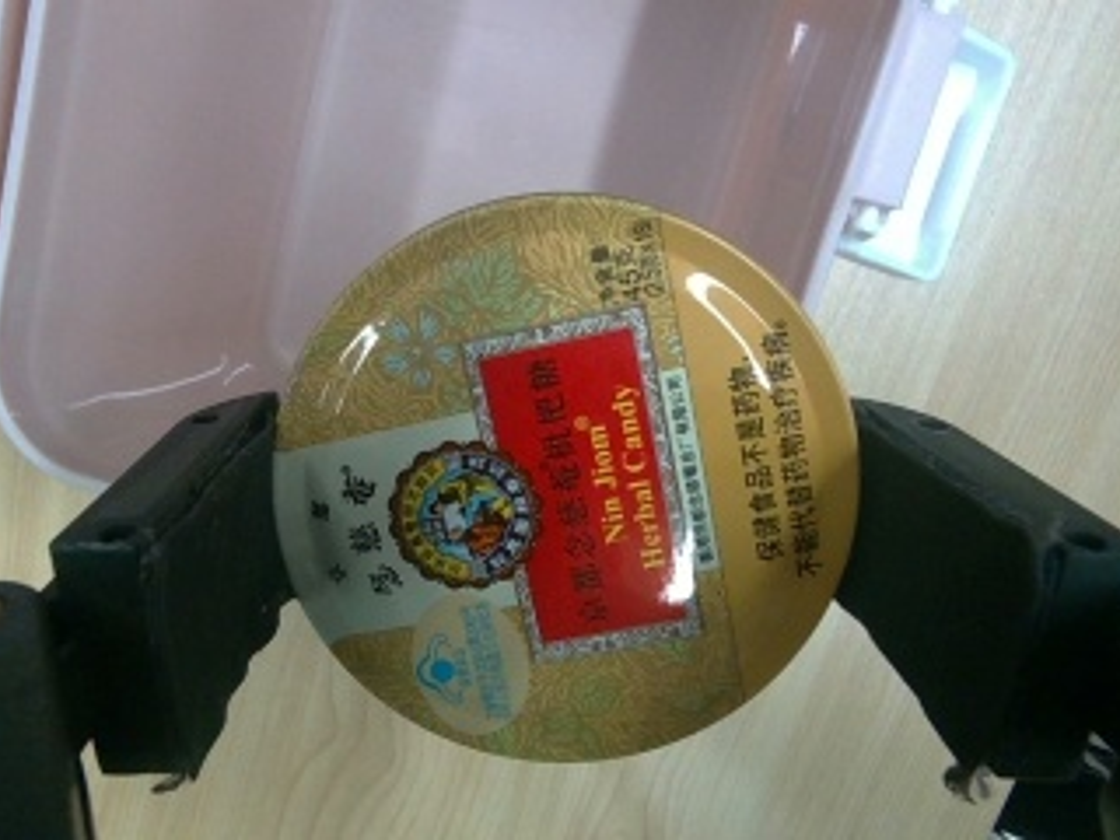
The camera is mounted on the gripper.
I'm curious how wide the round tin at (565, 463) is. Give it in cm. It measures about 6.8 centimeters.
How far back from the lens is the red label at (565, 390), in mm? The camera is 86 millimeters from the red label at (565, 390).
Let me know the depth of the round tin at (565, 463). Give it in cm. Close to 8.7 centimeters.
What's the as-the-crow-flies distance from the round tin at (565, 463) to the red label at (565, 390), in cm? Approximately 0.8 centimeters.
